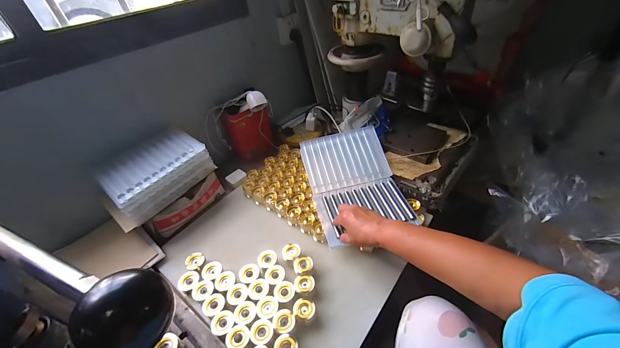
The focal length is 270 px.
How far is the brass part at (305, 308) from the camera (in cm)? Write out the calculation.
Opposite edges: (292, 309), (315, 309)
Actual size ≈ 4.4 cm
Size in the image = 315 - 292 = 23 px
Depth = focal length * actual size / size in the image = 270 * 4.4 / 23 = 51.7 cm
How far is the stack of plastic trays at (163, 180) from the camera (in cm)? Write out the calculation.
Opposite edges: (107, 210), (203, 143)
Actual size ≈ 29.2 cm
Size in the image = sqrt((203 - 107)^2 + (210 - 143)^2) = 117 px
Depth = focal length * actual size / size in the image = 270 * 29.2 / 117 = 67.4 cm
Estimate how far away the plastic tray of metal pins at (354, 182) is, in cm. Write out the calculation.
Opposite edges: (315, 138), (344, 245)
Actual size ≈ 28.4 cm
Size in the image = sqrt((344 - 315)^2 + (245 - 138)^2) = 111 px
Depth = focal length * actual size / size in the image = 270 * 28.4 / 111 = 69.1 cm
